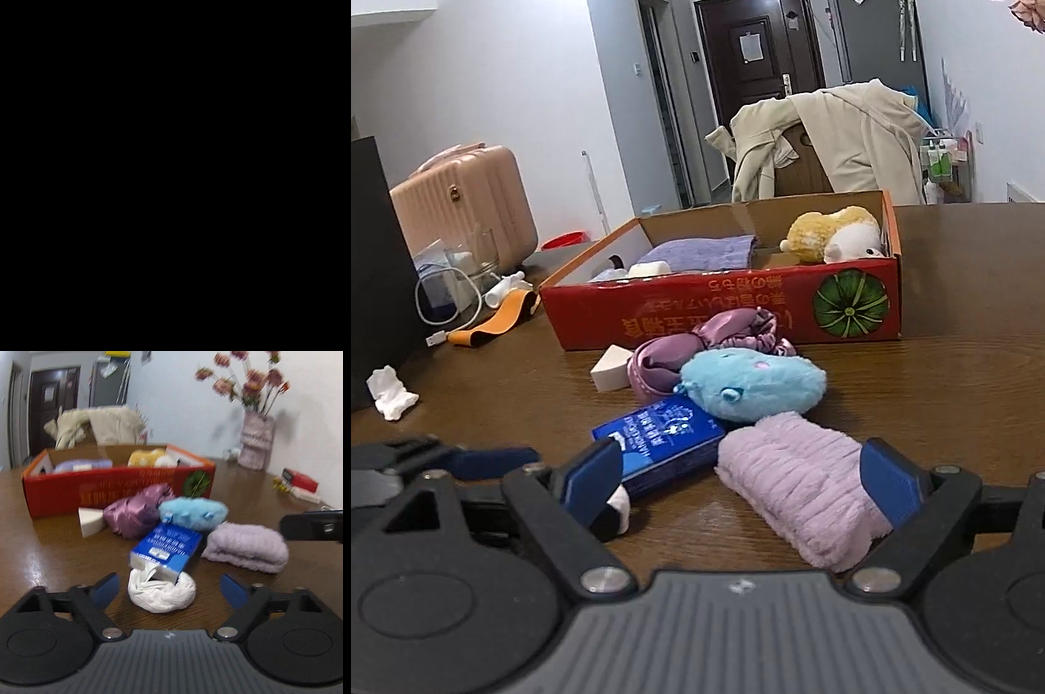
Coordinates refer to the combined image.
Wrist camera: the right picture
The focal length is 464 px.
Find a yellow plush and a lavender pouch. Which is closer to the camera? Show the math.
Yellow plush: at (826, 232), depth ≈ 48.5 cm
Lavender pouch: at (702, 251), depth ≈ 53.5 cm
Depths: 48.5 < 53.5
Closer to the camera: yellow plush
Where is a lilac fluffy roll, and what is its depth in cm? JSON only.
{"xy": [805, 493], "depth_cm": 19.4}
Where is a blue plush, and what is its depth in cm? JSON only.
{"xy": [755, 385], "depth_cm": 25.9}
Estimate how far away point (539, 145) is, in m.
2.779
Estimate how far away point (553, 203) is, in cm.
298.7
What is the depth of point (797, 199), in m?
0.539
